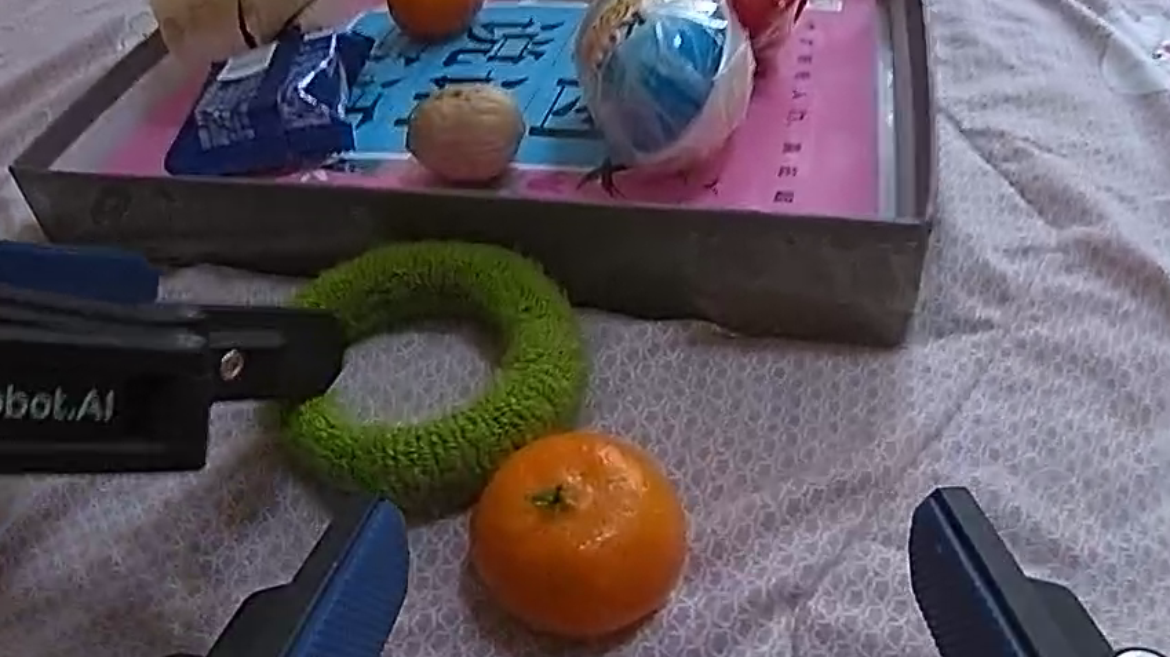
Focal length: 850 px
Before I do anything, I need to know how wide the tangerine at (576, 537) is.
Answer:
Probably around 38 mm.
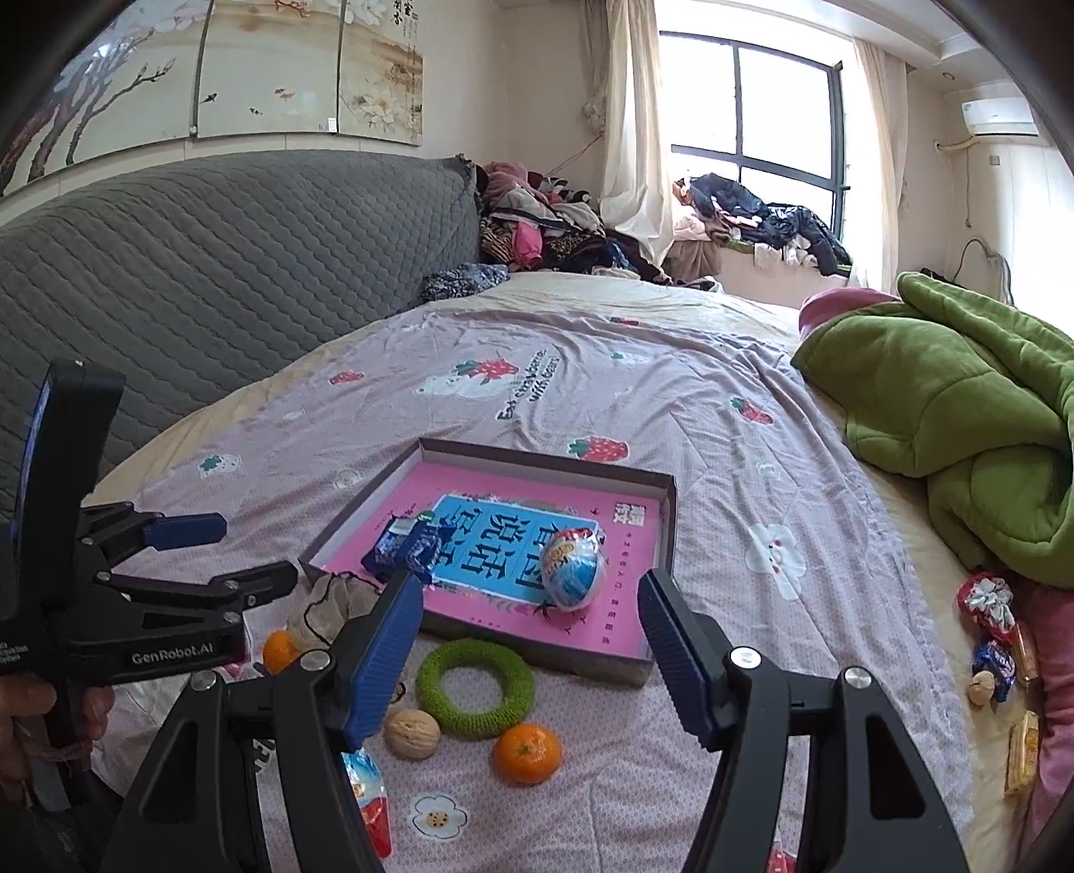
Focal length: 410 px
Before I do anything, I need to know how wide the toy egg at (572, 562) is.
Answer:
Probably around 48 mm.
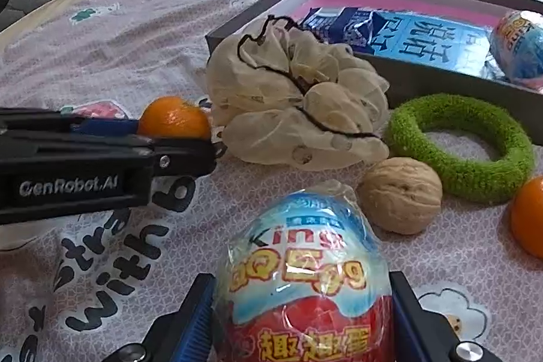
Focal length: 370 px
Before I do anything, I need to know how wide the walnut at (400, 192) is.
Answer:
Probably around 33 mm.
